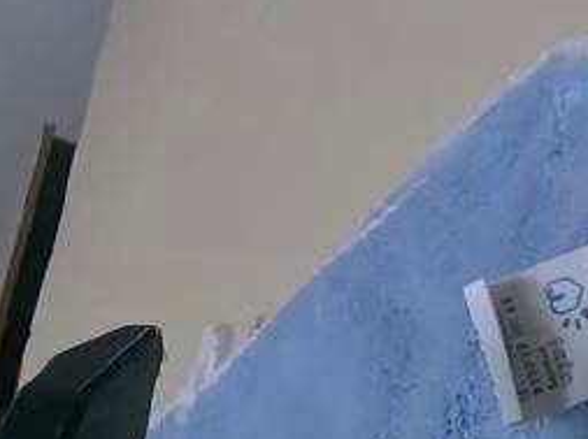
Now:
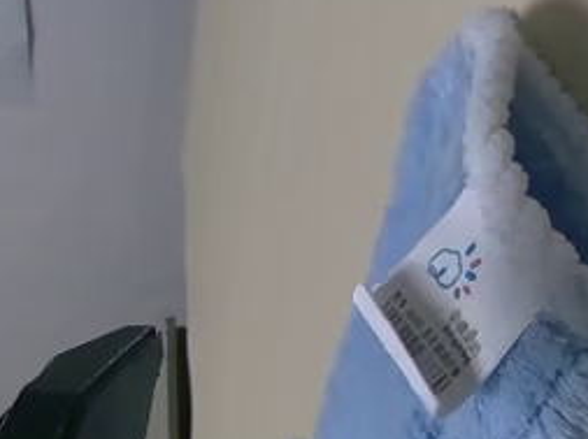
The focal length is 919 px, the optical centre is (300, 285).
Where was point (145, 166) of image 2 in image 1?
out of view
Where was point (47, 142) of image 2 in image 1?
out of view
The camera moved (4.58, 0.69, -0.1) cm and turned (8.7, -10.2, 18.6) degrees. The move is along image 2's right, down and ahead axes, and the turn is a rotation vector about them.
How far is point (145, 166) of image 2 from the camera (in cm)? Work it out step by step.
Match in image 1: out of view, so can't triangulate
Depth ≈ 150.1 cm
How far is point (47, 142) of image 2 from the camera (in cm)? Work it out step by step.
Match in image 1: out of view, so can't triangulate
Depth ≈ 145.6 cm
